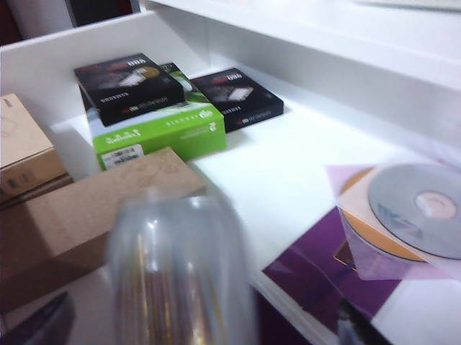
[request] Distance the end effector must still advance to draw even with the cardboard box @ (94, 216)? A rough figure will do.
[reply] 16 cm
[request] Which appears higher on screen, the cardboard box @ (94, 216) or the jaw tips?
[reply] The cardboard box @ (94, 216)
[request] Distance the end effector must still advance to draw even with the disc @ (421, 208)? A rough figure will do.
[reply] 17 cm
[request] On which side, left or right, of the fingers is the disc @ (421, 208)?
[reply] Right
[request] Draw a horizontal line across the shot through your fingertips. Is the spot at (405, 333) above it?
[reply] No
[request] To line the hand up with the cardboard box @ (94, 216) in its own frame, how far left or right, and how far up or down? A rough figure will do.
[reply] 11 cm left; 10 cm down
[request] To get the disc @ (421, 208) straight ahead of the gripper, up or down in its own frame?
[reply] Down
